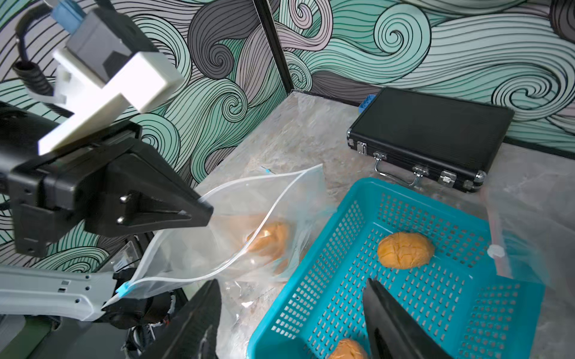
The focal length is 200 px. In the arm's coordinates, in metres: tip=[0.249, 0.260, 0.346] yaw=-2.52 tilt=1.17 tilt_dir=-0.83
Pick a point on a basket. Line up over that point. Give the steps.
Basket: pixel (476, 309)
Going straight down, the gripper lands at: (345, 338)
Gap right in the image ≈ 0.203 m
Gap up in the image ≈ 0.031 m
Image right, in the arm's axes = (cos(yaw), sin(yaw)) = (cos(-2.52), sin(-2.52)) = (-0.813, -0.582)
Image up, in the arm's axes = (-sin(yaw), cos(yaw)) = (0.582, -0.813)
Move = gap right × image right + gap up × image up = 0.203 × (-0.813, -0.582) + 0.031 × (0.582, -0.813) = (-0.147, -0.143) m
Target = tip + move = (0.249, 0.260) + (-0.147, -0.143) = (0.102, 0.117) m
Distance to move = √((-0.147)² + (-0.143)²) = 0.205 m
Lined up before the move (within 0.02 m)? 0.205 ≥ 0.02, so no
